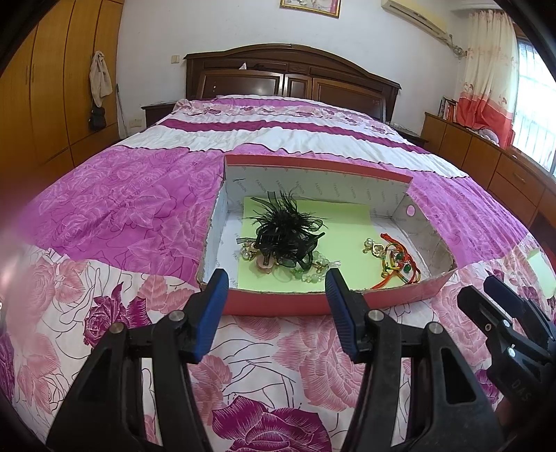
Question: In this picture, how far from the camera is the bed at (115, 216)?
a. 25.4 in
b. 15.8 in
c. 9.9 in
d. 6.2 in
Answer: c

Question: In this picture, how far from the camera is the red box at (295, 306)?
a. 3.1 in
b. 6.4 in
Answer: b

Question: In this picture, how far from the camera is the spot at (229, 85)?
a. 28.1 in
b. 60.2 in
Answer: b

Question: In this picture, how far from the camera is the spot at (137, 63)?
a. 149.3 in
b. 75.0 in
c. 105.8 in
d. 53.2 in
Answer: d

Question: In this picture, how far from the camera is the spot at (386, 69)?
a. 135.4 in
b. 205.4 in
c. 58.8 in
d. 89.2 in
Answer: c

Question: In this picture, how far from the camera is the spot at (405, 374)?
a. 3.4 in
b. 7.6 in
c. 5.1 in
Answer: c

